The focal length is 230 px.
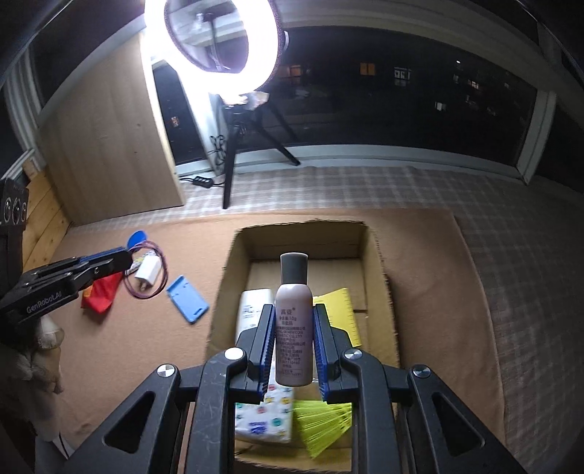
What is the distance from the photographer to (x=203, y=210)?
16.79 inches

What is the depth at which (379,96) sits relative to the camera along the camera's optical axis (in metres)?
0.372

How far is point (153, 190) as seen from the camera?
0.426 meters

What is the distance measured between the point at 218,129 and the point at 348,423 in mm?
545

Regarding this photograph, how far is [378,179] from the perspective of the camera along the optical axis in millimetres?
417

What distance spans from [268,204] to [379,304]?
27.1 centimetres

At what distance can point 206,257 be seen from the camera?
0.344 metres

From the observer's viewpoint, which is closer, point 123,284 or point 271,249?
point 271,249

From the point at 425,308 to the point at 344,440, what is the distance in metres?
0.184

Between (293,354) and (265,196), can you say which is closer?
(293,354)

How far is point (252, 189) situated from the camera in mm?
445

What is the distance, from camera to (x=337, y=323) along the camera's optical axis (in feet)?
0.804

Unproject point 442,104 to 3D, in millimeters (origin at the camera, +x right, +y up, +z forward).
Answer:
(342, 339, 343)

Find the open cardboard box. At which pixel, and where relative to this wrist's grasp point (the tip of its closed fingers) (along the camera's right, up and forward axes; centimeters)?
(234, 263), offset (-7.1, 2.4, 13.5)

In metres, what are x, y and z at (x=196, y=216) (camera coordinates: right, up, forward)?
(-0.191, 0.072, 0.418)

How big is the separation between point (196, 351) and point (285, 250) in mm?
180

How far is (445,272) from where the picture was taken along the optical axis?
268 mm

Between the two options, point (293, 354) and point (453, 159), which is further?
point (453, 159)
